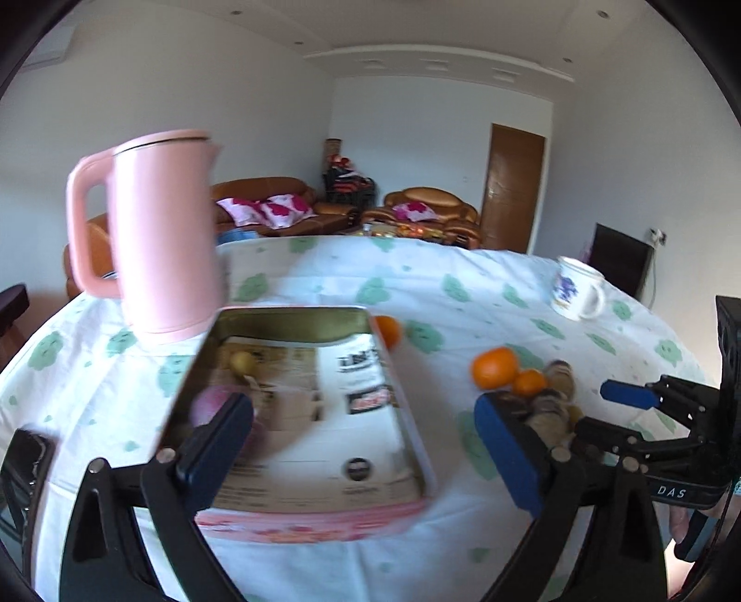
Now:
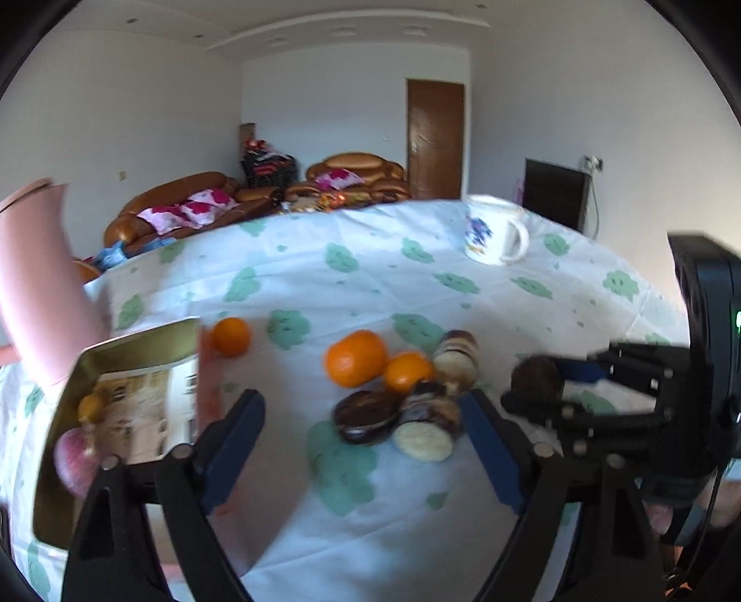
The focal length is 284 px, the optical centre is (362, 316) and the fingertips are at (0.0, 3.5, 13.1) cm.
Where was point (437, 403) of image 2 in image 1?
[560, 403]
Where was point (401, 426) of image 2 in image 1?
[536, 416]
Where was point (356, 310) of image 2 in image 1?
[478, 334]
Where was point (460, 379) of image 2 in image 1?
[567, 393]
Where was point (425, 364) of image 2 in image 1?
[543, 379]
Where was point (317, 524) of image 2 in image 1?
[472, 485]
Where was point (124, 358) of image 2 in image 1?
[264, 327]
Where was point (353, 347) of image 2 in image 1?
[498, 358]
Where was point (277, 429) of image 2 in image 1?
[432, 412]
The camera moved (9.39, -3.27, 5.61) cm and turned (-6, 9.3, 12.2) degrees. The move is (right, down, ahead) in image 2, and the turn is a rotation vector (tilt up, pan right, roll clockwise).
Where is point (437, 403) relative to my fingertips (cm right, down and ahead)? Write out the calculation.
In image 1: (560, 403)
Lens distortion: too large to triangulate
Estimated depth ≈ 15.5 cm
Right of the camera ≈ 4.4 cm
Down from the camera ≈ 5.0 cm
From the fingertips = (right, down, depth) − fingertips = (4.4, 5.0, 15.5) − (0.0, 3.5, 13.1) = (4.4, 1.5, 2.4) cm
Would the fingertips close on that exact spot? no
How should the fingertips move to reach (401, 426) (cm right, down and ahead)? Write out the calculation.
In image 1: (536, 416)
Lens distortion: too large to triangulate
Estimated depth ≈ 15.3 cm
Right of the camera ≈ 2.3 cm
Down from the camera ≈ 6.3 cm
From the fingertips = (right, down, depth) − fingertips = (2.3, 6.3, 15.3) − (0.0, 3.5, 13.1) = (2.3, 2.8, 2.2) cm
Would the fingertips close on that exact spot? no
